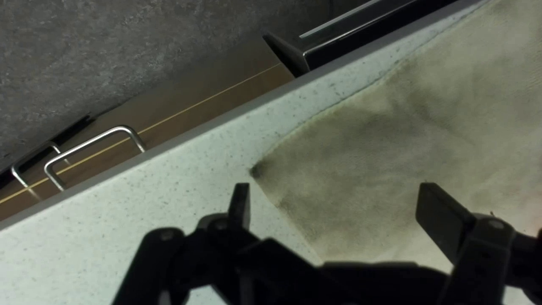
Prompt: Estimate, in the real 3D scene, the distance from the towel near x=380, y=161 to the surface at x=410, y=125. Answer in a sentence.
Response: I get 3 cm.

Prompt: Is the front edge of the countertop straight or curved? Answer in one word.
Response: Straight

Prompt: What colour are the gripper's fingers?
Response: Black

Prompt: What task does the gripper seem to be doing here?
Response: Handling a cloth on a counter

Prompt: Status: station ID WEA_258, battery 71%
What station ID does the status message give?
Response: The station ID is WEA_258.

Prompt: What's the camera's distance to the towel near x=380, y=161? Tell me briefly.
Response: Roughly 23 cm.

Prompt: Kindly provide the distance between the surface at x=25, y=117 and the surface at x=33, y=264. Tell me briefly.
Response: About 113 cm apart.

Prompt: How much more depth does the surface at x=25, y=117 have than the surface at x=33, y=264? Tell me briefly.
Response: 86 cm, approximately.

